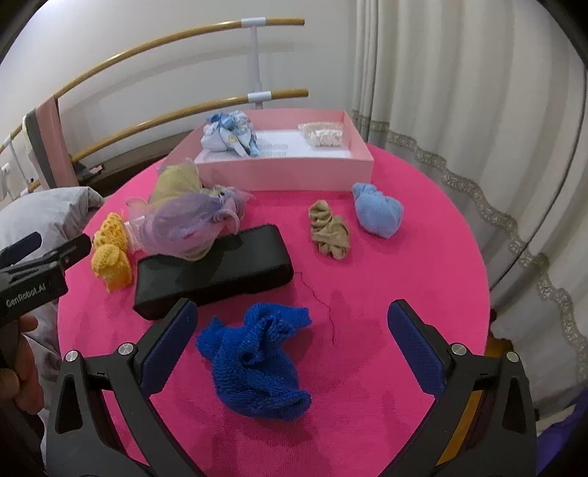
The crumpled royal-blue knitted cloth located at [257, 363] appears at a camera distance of 11.2 centimeters.
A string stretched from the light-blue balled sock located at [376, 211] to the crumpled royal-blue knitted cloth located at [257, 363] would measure 17.2 centimeters.
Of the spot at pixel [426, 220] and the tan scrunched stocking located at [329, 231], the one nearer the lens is the tan scrunched stocking located at [329, 231].
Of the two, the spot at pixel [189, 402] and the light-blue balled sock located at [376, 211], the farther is the light-blue balled sock located at [376, 211].
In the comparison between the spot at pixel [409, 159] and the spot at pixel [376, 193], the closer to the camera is the spot at pixel [376, 193].
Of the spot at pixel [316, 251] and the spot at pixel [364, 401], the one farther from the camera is the spot at pixel [316, 251].
